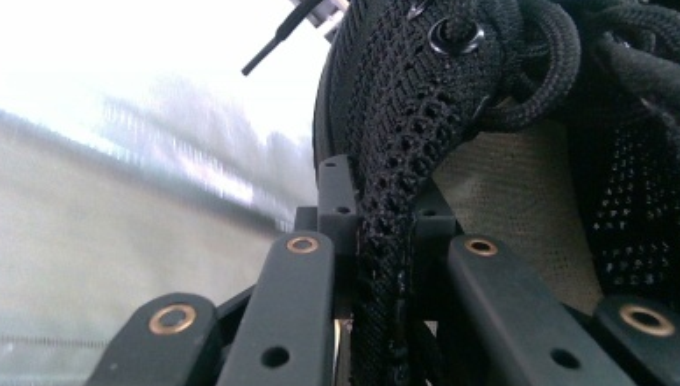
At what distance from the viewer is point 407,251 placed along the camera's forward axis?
8.1cm

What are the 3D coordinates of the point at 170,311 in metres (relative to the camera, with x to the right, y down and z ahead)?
(-0.027, 0.019, 0.061)

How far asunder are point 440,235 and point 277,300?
39 millimetres

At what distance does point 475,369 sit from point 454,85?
0.057 metres

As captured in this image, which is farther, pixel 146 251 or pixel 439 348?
pixel 146 251

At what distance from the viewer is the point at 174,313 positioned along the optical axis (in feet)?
0.200

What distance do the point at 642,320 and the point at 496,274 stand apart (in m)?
0.023

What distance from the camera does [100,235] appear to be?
29.6cm

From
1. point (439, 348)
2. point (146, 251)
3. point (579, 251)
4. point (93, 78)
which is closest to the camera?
point (439, 348)

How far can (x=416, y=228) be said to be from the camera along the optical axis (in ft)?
0.268

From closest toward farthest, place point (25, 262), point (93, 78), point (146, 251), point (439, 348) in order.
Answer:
point (439, 348)
point (25, 262)
point (146, 251)
point (93, 78)

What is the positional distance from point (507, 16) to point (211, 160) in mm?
411

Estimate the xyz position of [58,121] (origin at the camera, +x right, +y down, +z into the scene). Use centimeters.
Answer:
(-23.2, -5.9, 31.5)

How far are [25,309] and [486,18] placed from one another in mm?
292

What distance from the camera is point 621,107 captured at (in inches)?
3.57

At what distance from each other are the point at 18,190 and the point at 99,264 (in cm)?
7.2

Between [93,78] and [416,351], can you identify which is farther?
[93,78]

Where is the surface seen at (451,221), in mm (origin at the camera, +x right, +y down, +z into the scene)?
(24, 6, 82)

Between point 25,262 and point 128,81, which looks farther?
point 128,81

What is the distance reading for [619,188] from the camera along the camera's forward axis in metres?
0.122

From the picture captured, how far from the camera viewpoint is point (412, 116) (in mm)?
85

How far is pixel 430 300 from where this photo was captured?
8.3 cm

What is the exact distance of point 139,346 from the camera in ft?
0.178
